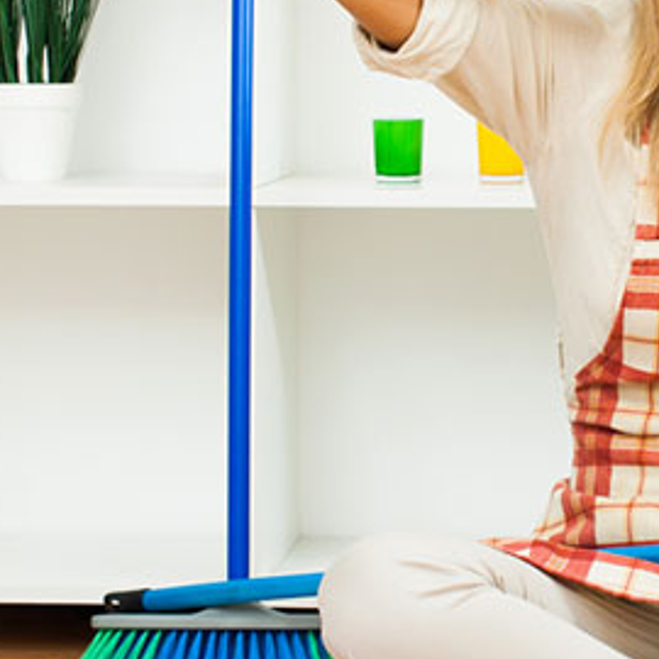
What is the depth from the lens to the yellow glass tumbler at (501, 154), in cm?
246.9
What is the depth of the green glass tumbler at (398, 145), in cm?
245.9
